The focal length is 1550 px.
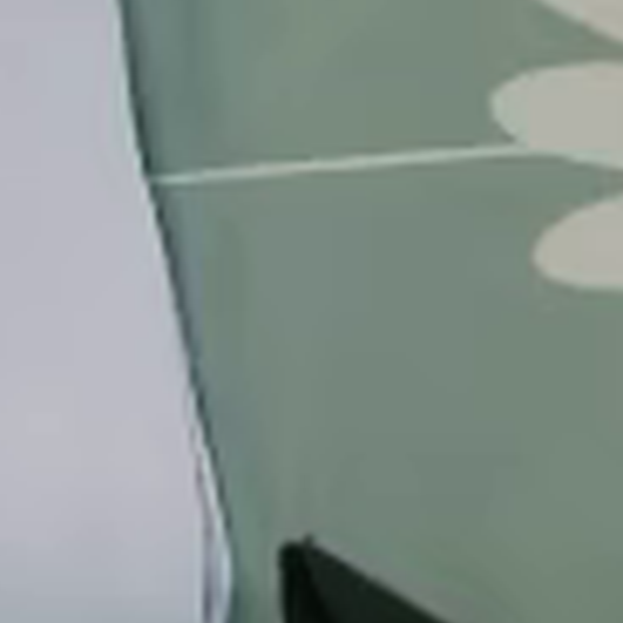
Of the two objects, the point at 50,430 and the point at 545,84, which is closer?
the point at 545,84

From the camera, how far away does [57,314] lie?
249mm

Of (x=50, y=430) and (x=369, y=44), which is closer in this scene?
(x=369, y=44)

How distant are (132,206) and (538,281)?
0.197 feet

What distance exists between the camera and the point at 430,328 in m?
0.225

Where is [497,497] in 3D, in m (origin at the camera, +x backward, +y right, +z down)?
(-0.238, 0.027, 0.028)

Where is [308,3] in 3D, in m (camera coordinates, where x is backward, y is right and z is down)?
(-0.204, 0.000, -0.040)

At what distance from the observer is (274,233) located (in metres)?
0.226

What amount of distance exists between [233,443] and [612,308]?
6.7 centimetres

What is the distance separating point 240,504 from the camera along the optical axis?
0.846 ft

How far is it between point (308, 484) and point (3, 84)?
0.079 meters

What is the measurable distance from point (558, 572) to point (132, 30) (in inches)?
4.03

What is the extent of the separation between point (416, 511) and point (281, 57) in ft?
0.250

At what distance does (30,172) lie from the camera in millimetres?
235

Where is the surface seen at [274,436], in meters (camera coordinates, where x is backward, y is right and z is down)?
(-0.247, -0.006, 0.020)

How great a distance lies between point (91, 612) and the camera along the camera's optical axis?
287 millimetres

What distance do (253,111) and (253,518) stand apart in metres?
0.075

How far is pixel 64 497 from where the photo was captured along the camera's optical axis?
27.2 centimetres

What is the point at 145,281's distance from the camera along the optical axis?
0.783 ft

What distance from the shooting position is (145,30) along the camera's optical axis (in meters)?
0.215
